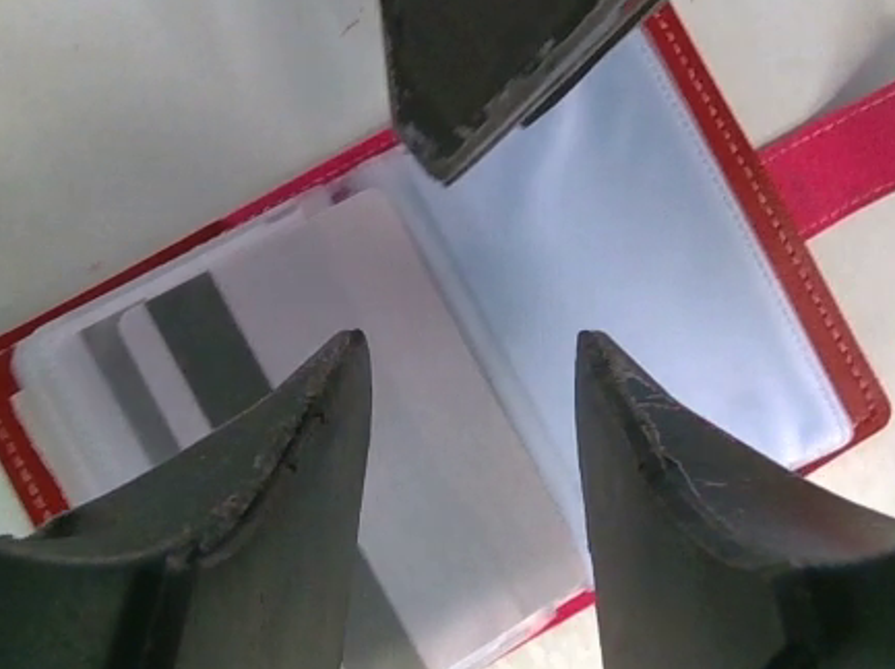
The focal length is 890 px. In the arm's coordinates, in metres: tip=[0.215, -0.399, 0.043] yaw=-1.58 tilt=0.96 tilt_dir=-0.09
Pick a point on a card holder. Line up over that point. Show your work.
Card holder: at (619, 230)
Spot straight below the gripper: (460, 351)
Offset right in the picture ~ 0.032 m
Offset up in the picture ~ 0.023 m
Picture right, in the arm's axes = (cos(yaw), sin(yaw)) = (cos(-1.58), sin(-1.58)) = (-0.009, -1.000)
Picture up, in the arm's axes = (-sin(yaw), cos(yaw)) = (1.000, -0.009)
Move = offset right * picture right + offset up * picture up = 0.032 * (-0.009, -1.000) + 0.023 * (1.000, -0.009) = (0.023, -0.032) m
Target = tip + move = (0.215, -0.399) + (0.023, -0.032) = (0.238, -0.431) m
Length of the move = sqrt(0.023**2 + (-0.032)**2) = 0.039 m
Lined up to begin with (within 0.02 m)? 0.039 >= 0.02, so no
